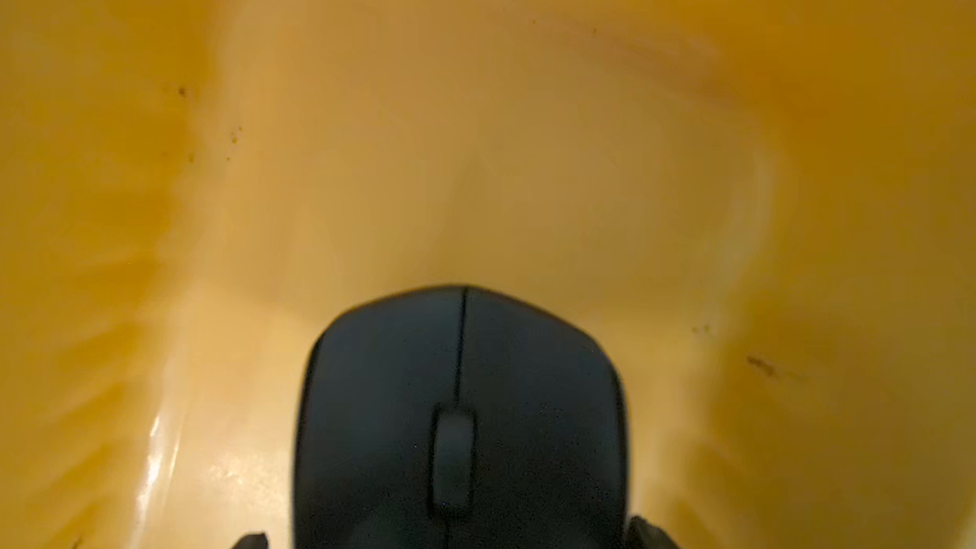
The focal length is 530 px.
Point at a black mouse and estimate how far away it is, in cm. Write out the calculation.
Location: (460, 435)
Edges: (294, 514), (626, 514)
Span in pixels = 626 - 294 = 332 px
Physical span ~ 5.0 cm
Depth = focal length * physical span / span in pixels = 530 * 5.0 / 332 = 8.0 cm
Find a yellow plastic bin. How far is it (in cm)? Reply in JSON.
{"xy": [700, 71], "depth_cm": 12.7}
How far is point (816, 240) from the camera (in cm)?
11.5
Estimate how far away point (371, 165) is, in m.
0.132
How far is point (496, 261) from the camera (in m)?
0.136
